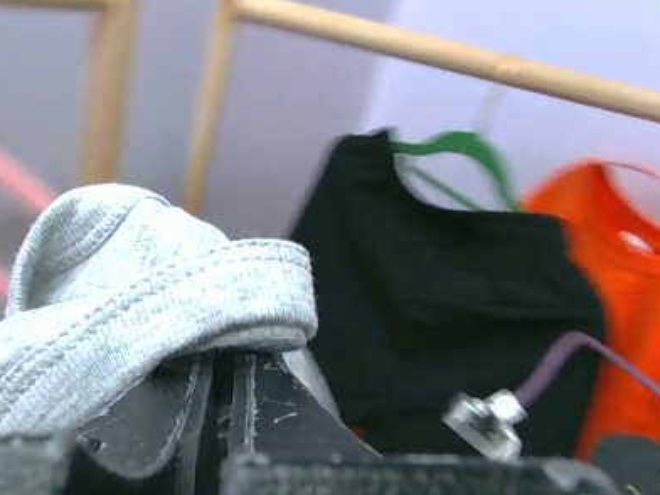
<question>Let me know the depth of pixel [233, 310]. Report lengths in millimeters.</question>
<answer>approximately 102 mm</answer>
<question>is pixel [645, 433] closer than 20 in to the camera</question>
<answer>no</answer>
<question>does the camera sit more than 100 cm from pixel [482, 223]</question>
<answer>no</answer>
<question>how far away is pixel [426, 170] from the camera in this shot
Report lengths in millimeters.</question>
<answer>approximately 787 mm</answer>
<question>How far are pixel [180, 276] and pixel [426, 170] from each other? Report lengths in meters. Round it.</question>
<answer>approximately 0.70 m</answer>
